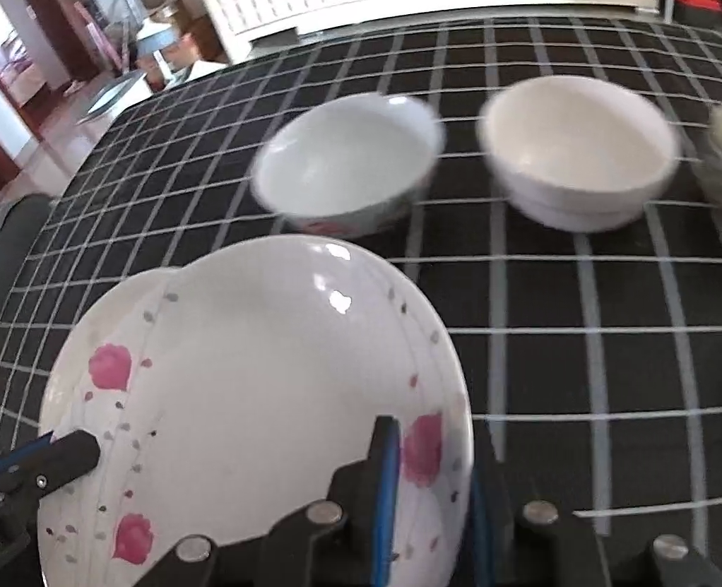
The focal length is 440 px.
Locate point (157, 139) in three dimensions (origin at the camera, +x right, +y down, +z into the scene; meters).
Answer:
(-0.255, -0.189, 0.467)

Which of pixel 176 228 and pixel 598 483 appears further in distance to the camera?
pixel 176 228

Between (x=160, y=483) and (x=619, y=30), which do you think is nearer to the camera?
(x=160, y=483)

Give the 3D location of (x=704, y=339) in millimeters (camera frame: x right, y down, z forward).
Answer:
(181, 22, 175)

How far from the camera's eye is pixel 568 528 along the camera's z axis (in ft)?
0.209

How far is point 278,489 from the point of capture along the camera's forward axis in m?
0.143

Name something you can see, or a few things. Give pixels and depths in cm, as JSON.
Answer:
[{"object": "white bowl", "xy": [350, 169], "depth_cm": 28.2}, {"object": "cream bowl", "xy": [580, 159], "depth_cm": 23.7}]

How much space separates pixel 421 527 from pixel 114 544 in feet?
0.469

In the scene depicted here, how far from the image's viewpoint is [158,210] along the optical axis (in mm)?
374

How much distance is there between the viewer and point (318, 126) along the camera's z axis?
281 mm

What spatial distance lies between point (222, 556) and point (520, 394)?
163 mm

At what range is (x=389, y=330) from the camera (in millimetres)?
137

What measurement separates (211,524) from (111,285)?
27.2cm

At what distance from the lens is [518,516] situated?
7.1 cm

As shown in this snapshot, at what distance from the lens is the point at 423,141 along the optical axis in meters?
0.246

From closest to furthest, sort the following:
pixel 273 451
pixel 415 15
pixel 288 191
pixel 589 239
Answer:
pixel 273 451, pixel 589 239, pixel 288 191, pixel 415 15

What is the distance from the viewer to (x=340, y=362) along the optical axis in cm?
15.3

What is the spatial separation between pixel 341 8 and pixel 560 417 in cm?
168.6
